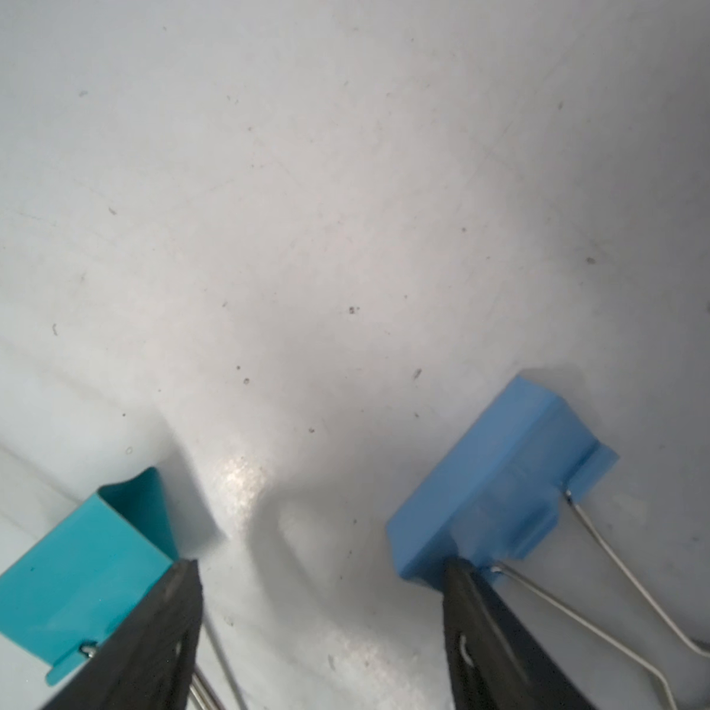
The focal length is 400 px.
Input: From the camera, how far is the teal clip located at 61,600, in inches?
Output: approximately 4.2 in
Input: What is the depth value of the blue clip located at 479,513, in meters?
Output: approximately 0.090 m
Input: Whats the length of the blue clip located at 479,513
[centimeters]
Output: approximately 5.1 cm
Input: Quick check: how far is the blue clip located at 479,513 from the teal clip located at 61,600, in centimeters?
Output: approximately 11.0 cm
